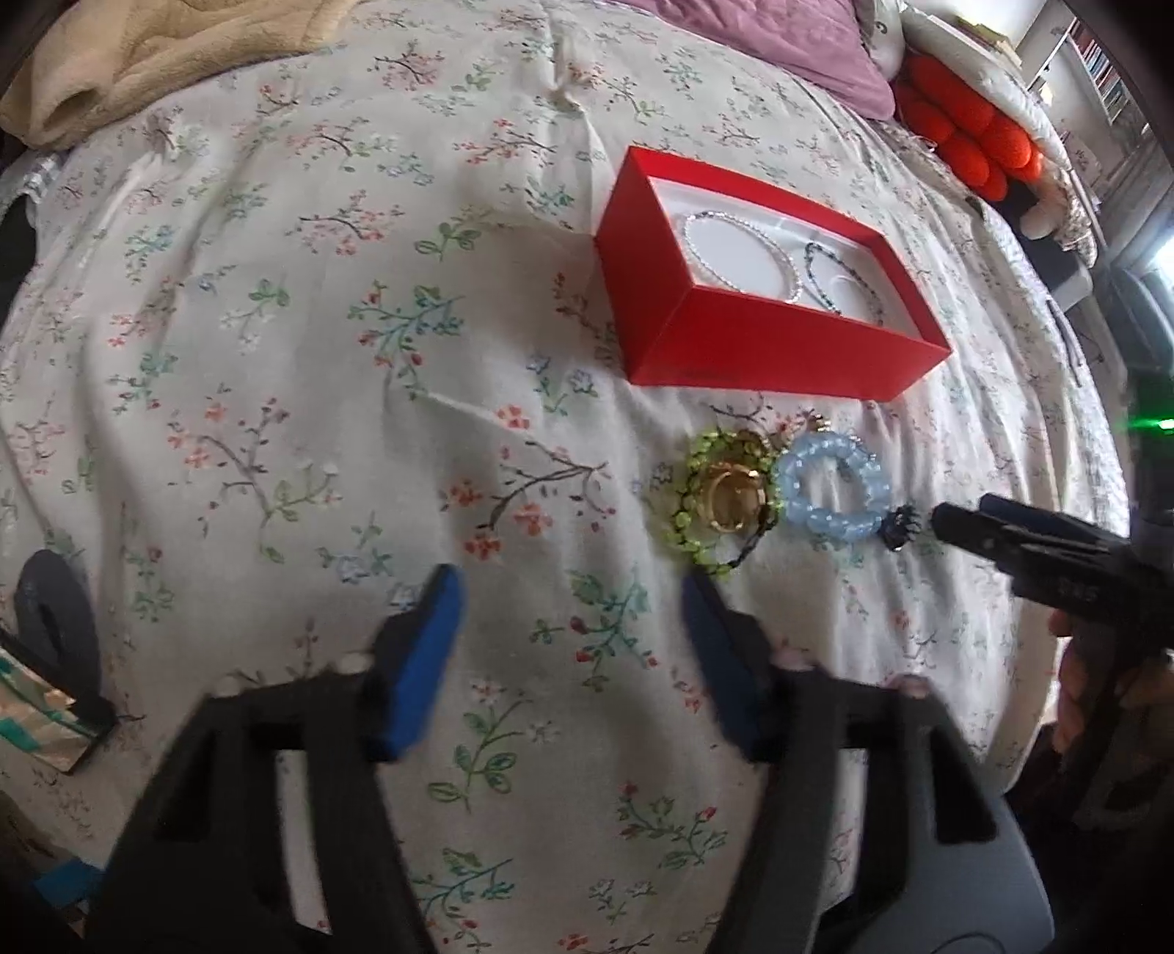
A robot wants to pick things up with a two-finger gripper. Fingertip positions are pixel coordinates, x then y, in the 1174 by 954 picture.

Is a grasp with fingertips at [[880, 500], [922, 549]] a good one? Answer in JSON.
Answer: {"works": false, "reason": "slips"}

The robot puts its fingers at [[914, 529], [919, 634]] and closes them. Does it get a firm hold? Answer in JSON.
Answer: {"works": false, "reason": "slips"}

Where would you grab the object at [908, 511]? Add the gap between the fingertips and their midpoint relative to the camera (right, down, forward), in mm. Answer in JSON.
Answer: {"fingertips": [[889, 492], [910, 562]], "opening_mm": 40, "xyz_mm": [176, 34, 190]}

